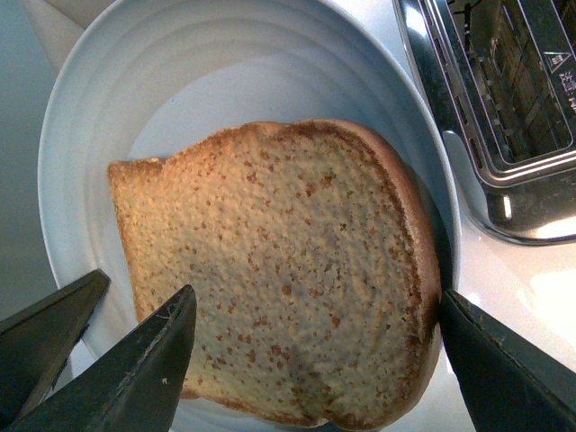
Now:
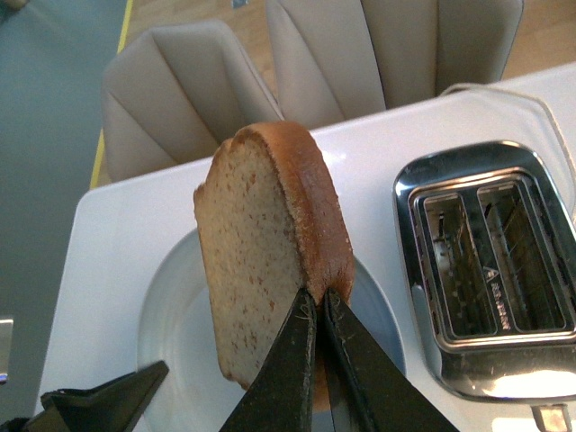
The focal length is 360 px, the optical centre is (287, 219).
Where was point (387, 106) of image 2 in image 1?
out of view
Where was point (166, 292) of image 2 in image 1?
[66, 174]
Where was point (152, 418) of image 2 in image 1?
[97, 344]
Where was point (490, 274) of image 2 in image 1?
[556, 61]
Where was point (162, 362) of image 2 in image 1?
[95, 271]
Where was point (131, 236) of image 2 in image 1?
hidden
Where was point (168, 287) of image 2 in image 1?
[68, 166]
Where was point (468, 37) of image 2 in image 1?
out of view
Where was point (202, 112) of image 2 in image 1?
out of view
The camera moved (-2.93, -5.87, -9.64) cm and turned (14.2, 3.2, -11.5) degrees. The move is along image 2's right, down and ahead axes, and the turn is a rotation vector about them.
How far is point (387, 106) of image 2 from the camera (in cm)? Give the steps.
Match in image 1: out of view, so can't triangulate
Estimated depth: about 92.3 cm
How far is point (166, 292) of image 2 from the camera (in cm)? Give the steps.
Match in image 1: (66, 174)
Lens distortion: small
With the camera's turn undone = (66, 174) rotated by (-14.2, -3.2, 11.5) degrees = (46, 217)
Parallax in x = 46 - 166 = -120 px
Pixels from centre = 46 - 287 = -241 px
Depth = (focal length * move right - pixels from centre * move ahead) / parallax = (360 * (-2.93) - (-241) * (-9.64)) / (-120) = (-1054.8 - 2323.24) / (-120) = -3378.04 / (-120) = 28.2 cm
